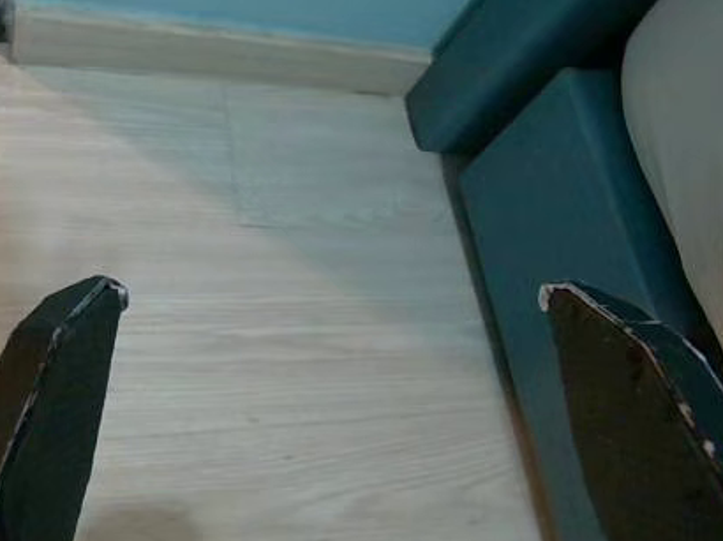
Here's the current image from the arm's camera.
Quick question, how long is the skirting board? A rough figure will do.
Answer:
Roughly 457 millimeters.
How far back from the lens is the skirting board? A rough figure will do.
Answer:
762 millimeters from the camera.
